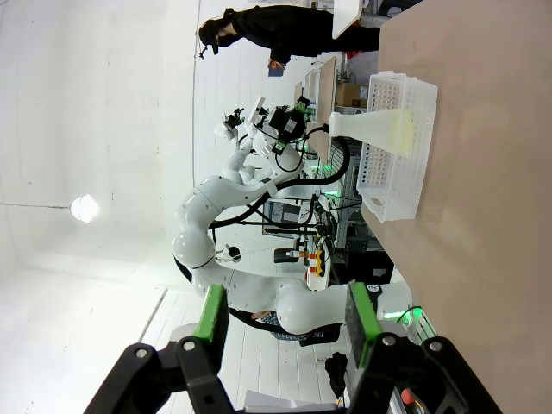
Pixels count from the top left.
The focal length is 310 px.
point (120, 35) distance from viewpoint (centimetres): 343.7
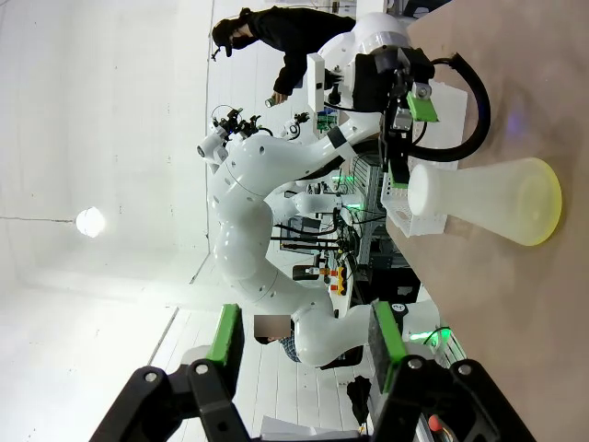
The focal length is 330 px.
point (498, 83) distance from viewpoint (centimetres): 39.5
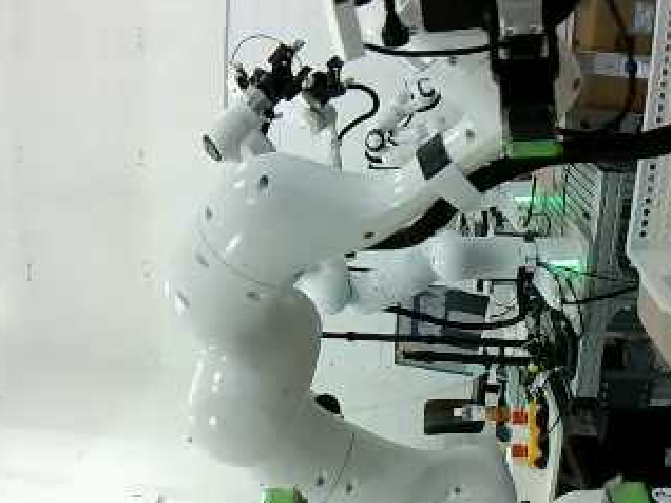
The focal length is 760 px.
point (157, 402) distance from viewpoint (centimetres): 459.8
